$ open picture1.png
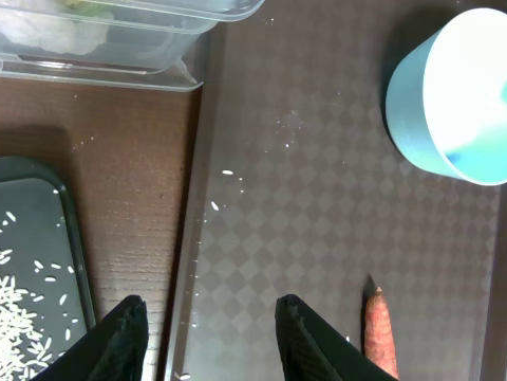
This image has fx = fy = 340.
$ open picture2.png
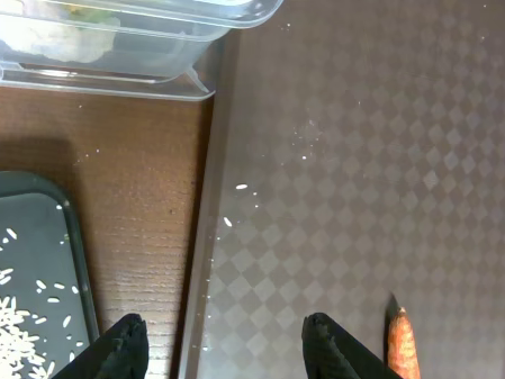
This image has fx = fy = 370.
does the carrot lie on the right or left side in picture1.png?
right
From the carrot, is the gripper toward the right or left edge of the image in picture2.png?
left
